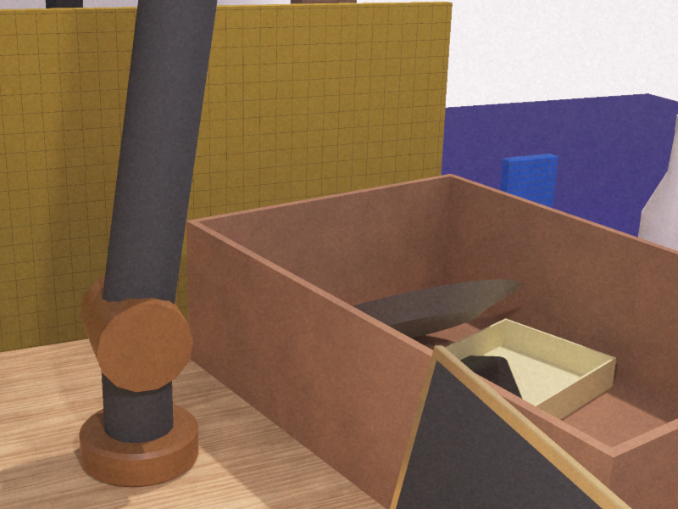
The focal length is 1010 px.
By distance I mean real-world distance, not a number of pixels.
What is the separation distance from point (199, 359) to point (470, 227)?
0.41 m

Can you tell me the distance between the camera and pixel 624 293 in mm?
1141

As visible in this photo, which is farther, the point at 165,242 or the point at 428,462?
the point at 165,242

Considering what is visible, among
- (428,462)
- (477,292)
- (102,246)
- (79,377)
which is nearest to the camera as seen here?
(428,462)

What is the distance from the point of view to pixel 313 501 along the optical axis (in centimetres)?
91.5

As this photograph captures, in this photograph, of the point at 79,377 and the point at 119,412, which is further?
the point at 79,377

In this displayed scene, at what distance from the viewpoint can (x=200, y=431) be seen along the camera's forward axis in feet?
3.37

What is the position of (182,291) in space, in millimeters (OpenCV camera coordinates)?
(-253, 60, 1628)

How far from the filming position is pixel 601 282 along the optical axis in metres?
1.17

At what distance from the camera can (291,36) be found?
1568 mm

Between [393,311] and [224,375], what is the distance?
217mm

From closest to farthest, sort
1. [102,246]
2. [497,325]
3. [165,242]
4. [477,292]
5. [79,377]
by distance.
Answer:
[165,242] → [477,292] → [79,377] → [497,325] → [102,246]

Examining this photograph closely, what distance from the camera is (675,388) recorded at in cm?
110.7

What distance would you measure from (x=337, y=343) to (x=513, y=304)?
429 millimetres

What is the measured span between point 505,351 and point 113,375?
1.699 feet

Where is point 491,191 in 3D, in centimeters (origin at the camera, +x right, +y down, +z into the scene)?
(19.5, -8.1, 128.4)

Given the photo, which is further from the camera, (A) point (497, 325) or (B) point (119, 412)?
(A) point (497, 325)

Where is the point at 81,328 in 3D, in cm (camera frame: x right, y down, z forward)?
(-40.2, 11.6, 157.3)

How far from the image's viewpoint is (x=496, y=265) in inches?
51.27

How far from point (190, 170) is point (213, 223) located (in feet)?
0.86

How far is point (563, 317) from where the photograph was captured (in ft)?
4.01

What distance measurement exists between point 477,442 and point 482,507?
45 millimetres

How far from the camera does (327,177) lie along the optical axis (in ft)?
5.50
